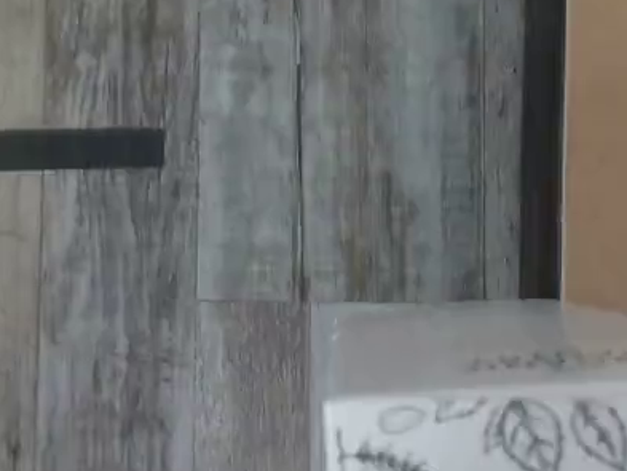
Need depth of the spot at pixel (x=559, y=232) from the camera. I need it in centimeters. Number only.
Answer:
38.2
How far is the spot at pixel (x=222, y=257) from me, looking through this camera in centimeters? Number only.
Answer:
44.6
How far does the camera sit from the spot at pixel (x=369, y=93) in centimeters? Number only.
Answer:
45.2
